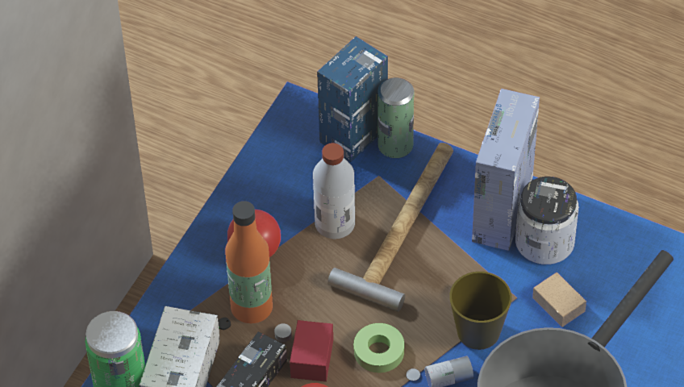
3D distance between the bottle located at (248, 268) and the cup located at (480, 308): 1.1 ft.
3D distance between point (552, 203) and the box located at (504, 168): 0.4 ft.
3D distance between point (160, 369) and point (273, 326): 0.7 ft.
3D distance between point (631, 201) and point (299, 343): 3.9 ft.
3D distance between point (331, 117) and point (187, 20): 3.8 ft.
